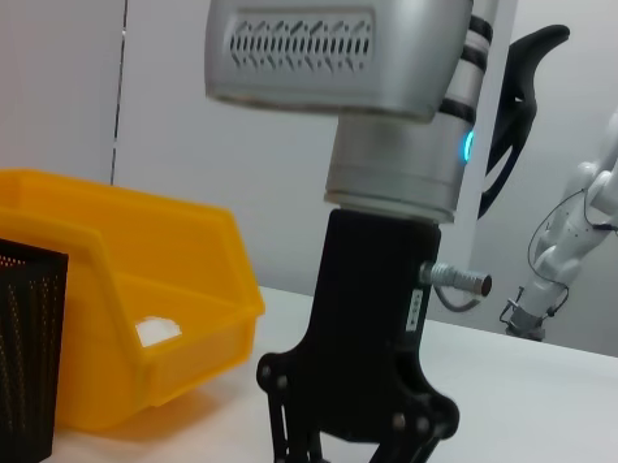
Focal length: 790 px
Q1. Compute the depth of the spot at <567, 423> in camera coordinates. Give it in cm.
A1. 56.1cm.

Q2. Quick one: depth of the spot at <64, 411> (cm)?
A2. 43.7cm.

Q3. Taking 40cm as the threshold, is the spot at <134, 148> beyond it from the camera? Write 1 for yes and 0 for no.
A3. 1

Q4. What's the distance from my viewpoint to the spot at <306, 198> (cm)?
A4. 84.2cm.

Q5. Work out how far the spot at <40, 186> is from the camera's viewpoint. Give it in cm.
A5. 57.5cm.

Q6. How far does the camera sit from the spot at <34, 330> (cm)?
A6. 37.6cm.

